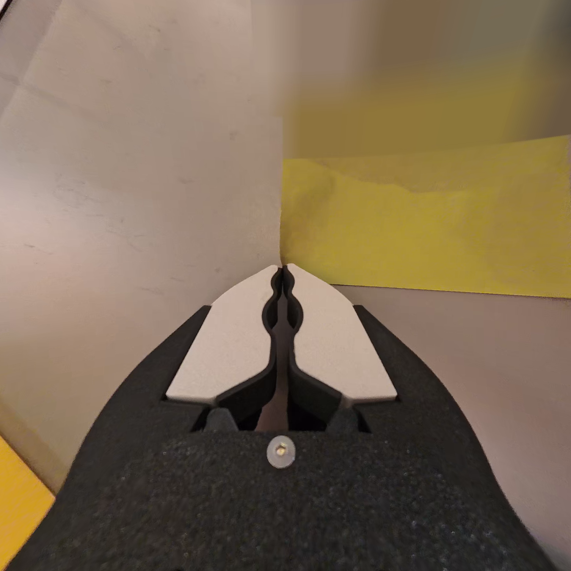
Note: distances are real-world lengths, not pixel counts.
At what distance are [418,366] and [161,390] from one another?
7.3cm

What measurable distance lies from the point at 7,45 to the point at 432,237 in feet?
1.31

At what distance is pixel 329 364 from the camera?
7.2 centimetres

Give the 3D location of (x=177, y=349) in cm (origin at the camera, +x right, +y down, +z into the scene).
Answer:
(-3.4, 2.0, 7.6)

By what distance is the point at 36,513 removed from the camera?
0.14m

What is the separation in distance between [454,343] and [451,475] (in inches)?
3.71

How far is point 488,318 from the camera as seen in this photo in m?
0.12

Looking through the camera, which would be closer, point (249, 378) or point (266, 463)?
point (266, 463)

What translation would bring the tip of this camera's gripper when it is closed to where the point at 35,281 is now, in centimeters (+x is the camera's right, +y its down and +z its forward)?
(-18.6, 0.7, 3.6)

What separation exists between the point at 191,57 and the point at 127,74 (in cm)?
5.5

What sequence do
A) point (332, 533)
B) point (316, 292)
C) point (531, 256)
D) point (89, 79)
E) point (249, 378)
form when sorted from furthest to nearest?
point (89, 79)
point (531, 256)
point (316, 292)
point (249, 378)
point (332, 533)

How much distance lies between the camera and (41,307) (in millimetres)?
176

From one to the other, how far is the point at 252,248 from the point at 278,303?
3.9 centimetres

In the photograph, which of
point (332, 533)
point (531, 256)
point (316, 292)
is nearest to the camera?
point (332, 533)

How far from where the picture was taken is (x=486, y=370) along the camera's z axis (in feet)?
0.40

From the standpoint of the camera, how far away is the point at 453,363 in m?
0.12

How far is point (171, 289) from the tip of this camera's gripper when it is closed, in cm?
7.8

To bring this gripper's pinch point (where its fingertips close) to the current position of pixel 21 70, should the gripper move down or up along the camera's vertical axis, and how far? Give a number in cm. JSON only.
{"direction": "up", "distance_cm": 18.2}

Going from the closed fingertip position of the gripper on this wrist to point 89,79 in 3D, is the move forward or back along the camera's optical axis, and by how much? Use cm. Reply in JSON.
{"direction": "forward", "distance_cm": 5.4}

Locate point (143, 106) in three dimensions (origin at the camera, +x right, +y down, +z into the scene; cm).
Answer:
(-10.9, -13.8, 18.4)

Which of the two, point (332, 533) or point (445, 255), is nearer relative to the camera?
point (332, 533)

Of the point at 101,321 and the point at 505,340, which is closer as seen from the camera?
the point at 505,340

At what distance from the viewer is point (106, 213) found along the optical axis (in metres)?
0.18

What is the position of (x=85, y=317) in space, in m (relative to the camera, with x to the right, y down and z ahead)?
(-0.140, 0.022, 0.168)

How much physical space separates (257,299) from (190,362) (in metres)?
0.04

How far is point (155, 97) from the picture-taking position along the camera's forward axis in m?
0.18

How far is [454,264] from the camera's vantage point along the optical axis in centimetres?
13.1
